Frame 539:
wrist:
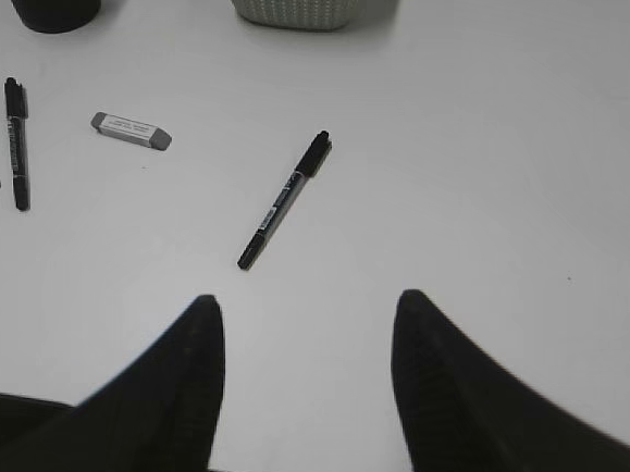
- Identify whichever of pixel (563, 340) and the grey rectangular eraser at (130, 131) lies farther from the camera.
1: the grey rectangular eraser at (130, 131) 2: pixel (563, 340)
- 1
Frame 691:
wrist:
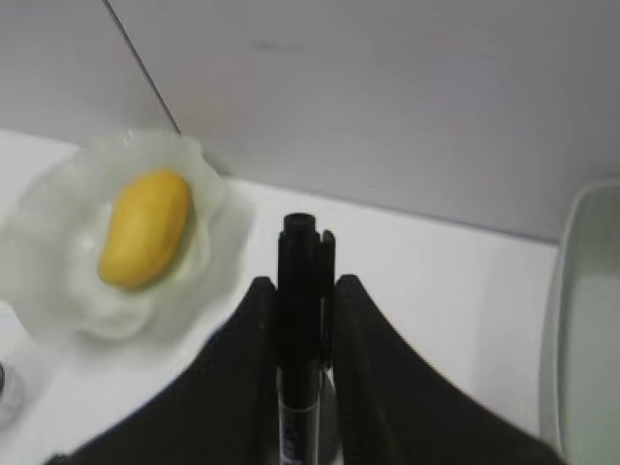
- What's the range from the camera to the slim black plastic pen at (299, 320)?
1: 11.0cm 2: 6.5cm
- 1
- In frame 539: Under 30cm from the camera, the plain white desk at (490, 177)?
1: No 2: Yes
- 1
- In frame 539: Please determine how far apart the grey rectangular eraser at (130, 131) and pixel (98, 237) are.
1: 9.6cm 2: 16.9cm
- 1
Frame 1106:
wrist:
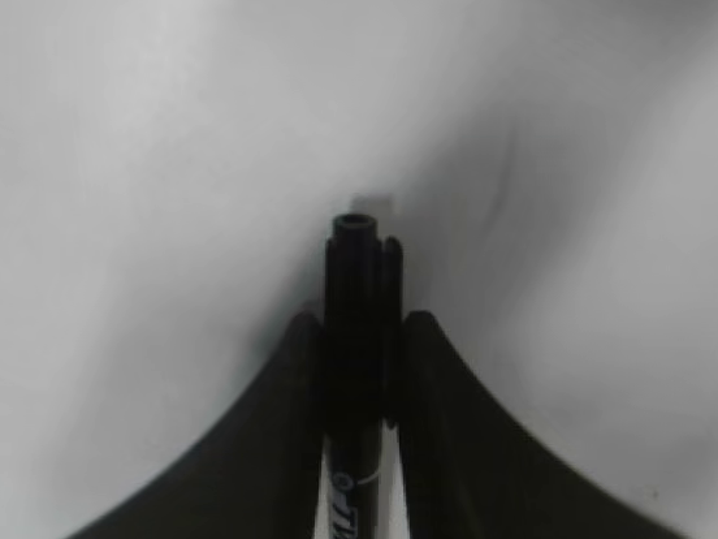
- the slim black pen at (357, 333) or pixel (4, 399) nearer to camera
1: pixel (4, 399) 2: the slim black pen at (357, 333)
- 2
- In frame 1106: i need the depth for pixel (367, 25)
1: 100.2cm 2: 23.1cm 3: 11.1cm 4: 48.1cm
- 3
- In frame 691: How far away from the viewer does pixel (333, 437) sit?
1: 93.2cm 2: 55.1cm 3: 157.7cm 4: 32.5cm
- 4
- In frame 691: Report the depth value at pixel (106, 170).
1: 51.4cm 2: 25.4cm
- 1
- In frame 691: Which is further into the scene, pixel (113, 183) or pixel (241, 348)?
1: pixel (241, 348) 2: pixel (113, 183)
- 2
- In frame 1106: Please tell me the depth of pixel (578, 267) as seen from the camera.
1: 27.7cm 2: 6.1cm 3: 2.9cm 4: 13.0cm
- 4
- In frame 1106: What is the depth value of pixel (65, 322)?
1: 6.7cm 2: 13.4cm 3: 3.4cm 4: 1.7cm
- 2
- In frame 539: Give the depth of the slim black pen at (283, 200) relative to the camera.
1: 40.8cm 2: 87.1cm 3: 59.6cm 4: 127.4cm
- 1
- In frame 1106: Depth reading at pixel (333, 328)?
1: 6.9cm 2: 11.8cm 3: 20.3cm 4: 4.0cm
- 2
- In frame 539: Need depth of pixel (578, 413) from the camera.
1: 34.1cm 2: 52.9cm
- 1
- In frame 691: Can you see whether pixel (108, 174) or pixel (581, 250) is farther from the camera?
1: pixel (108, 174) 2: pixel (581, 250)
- 1
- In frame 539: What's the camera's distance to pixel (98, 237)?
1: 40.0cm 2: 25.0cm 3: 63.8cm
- 1
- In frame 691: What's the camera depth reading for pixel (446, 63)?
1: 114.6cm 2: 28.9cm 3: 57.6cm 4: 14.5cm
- 2
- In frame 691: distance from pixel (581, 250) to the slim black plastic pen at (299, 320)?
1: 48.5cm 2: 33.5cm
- 2
